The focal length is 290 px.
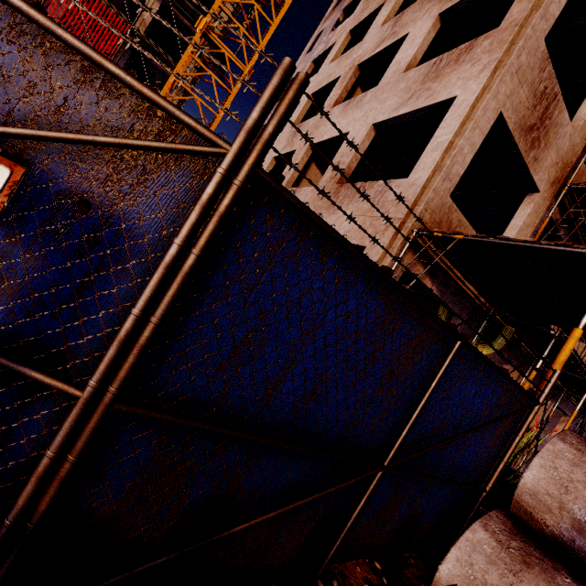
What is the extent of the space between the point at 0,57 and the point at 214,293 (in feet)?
3.71

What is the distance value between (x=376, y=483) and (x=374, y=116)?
10051 mm

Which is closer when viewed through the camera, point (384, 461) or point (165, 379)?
point (165, 379)

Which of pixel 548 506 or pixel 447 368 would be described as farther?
pixel 548 506

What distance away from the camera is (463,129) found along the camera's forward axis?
6238 millimetres

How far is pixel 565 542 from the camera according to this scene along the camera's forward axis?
2.64 meters

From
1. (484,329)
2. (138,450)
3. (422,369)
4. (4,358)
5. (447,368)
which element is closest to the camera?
(4,358)

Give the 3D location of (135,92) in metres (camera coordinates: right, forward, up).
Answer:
(-0.58, 1.08, 0.73)

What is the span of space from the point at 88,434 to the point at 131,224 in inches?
33.7

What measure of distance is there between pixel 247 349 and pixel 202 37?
1737 centimetres

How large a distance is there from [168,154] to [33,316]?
84 centimetres

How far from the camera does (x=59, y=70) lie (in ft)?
3.57

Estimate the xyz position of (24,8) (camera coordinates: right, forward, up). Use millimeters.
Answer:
(-891, 972, 943)

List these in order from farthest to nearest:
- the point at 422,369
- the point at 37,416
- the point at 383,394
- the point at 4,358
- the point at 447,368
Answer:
the point at 447,368 → the point at 422,369 → the point at 383,394 → the point at 37,416 → the point at 4,358

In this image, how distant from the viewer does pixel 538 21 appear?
20.3 ft

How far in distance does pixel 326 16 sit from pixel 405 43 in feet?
59.0

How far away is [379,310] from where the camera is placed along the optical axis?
1.81 metres

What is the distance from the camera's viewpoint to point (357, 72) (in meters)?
12.7

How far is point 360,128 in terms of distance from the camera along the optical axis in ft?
31.4

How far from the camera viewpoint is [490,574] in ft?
7.94

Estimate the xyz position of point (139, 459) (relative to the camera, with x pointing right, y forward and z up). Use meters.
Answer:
(-0.72, 1.37, -0.78)

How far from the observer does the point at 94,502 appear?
1.33 meters

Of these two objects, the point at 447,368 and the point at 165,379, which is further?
the point at 447,368
